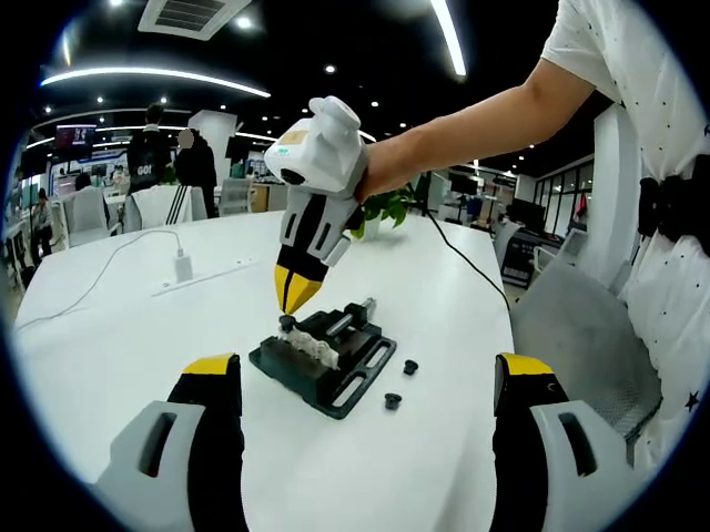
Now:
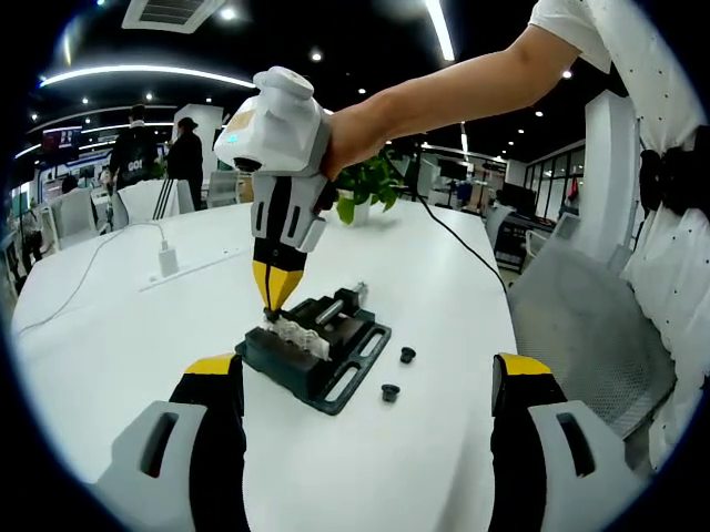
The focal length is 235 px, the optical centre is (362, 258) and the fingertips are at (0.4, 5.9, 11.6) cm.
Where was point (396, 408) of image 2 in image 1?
[398, 416]
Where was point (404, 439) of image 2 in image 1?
[404, 444]
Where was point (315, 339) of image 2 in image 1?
[326, 350]
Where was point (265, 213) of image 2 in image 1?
[296, 224]
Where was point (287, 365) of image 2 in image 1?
[298, 372]
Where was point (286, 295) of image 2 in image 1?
[300, 304]
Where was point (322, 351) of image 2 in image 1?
[331, 361]
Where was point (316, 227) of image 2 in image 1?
[342, 244]
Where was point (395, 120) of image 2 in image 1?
[425, 155]
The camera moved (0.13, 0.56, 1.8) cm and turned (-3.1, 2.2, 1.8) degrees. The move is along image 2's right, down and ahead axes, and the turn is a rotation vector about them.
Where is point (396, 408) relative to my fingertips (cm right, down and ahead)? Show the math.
Same point in image 1: (398, 416)
Lens distortion: too large to triangulate
Depth ≈ 18.8 cm
Right of the camera ≈ 3.1 cm
Down from the camera ≈ 14.2 cm
Offset = (right, down, depth) − fingertips = (3.1, 14.2, 18.8) − (0.4, 5.9, 11.6) = (2.7, 8.3, 7.2) cm
Between the fingers? no
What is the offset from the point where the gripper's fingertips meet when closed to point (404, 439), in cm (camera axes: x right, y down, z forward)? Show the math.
Same point in image 1: (404, 444)
Lens distortion: too large to triangulate
Depth ≈ 15.6 cm
Right of the camera ≈ 3.6 cm
Down from the camera ≈ 15.6 cm
Offset = (right, down, depth) − fingertips = (3.6, 15.6, 15.6) − (0.4, 5.9, 11.6) = (3.2, 9.7, 4.0) cm
Between the fingers? no
